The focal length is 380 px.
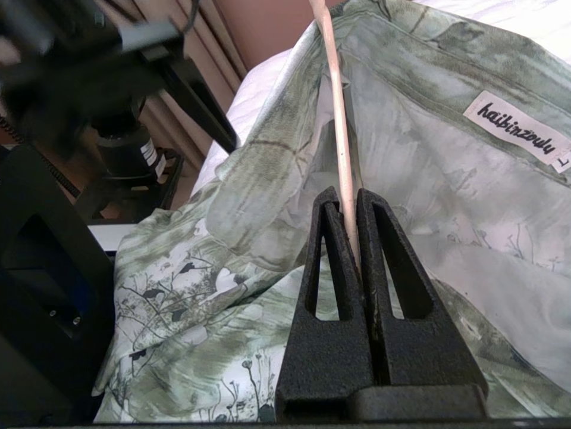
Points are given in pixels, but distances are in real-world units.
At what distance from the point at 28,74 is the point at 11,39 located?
0.035 meters

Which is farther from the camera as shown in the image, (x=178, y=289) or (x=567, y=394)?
(x=178, y=289)

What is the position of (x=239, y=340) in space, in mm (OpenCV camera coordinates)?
(-36, 101, 312)

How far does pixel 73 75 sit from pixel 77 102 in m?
0.016

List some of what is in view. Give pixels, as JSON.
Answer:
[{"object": "hanger", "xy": [340, 128]}, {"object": "curtains", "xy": [178, 24]}, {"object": "shirt", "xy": [476, 238]}]

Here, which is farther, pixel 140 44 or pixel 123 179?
pixel 123 179

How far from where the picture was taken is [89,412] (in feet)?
1.331

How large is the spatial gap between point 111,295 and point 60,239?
0.328 ft

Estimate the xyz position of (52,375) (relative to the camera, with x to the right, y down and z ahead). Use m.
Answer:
(-0.208, 0.145, 0.362)

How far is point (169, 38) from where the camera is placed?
246mm

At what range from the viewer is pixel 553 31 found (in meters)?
0.431

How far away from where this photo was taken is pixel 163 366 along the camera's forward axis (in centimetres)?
34.0

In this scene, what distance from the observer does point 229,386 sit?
0.298 meters

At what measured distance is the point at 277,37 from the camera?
4.588 ft

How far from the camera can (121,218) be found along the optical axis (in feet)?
1.921

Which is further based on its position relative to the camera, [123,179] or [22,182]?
[123,179]

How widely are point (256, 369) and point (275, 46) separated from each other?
1346mm

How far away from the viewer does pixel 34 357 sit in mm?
342
